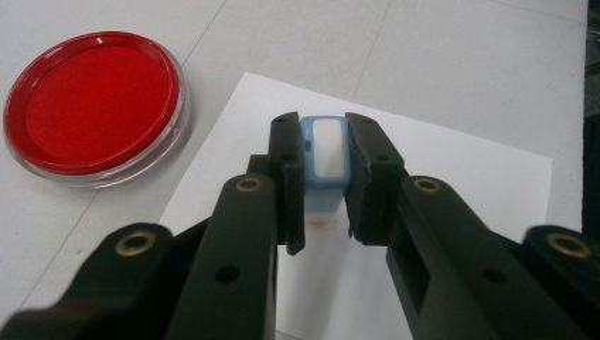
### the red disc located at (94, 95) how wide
About 7.4 cm

